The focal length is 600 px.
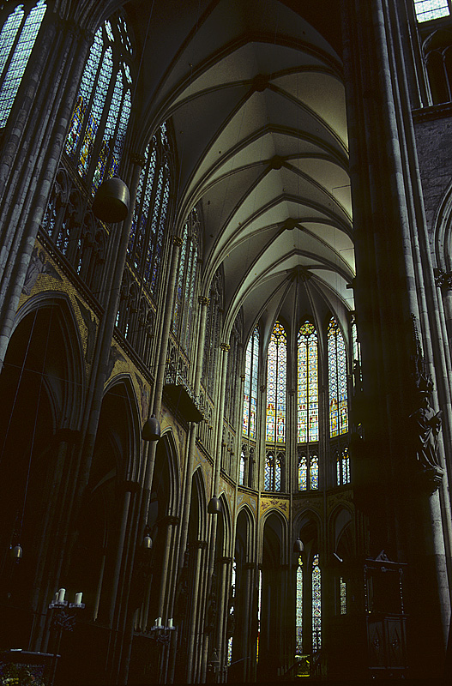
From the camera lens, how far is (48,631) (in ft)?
37.4

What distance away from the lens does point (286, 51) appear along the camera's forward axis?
1983 cm

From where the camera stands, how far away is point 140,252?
1883 cm

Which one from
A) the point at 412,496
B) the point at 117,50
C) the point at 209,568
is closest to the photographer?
the point at 412,496

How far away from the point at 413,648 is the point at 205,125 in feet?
62.0

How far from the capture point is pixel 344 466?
1131 inches

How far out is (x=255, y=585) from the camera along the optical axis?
1070 inches

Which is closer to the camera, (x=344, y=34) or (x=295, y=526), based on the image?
(x=344, y=34)

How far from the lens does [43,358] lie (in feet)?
49.3

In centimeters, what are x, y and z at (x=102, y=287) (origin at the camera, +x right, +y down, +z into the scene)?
(-319, -143, 1559)

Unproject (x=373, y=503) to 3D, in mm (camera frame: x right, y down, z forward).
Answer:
(2055, 2240, 8406)

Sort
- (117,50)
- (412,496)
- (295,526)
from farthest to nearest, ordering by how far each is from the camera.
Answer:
(295,526) → (117,50) → (412,496)

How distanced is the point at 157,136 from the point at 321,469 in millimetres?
17273

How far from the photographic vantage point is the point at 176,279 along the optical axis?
20781 mm

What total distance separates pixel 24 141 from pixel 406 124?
290 inches

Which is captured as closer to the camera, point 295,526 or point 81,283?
point 81,283

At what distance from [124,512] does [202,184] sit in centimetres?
1254

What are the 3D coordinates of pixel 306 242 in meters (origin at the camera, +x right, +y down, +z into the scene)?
(3.86, -4.83, 28.92)

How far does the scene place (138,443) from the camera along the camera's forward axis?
1719 centimetres

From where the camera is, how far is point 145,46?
62.4 ft

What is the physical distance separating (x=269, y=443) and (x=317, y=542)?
5274 millimetres

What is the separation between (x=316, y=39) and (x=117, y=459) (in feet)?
46.1

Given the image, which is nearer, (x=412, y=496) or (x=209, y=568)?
(x=412, y=496)
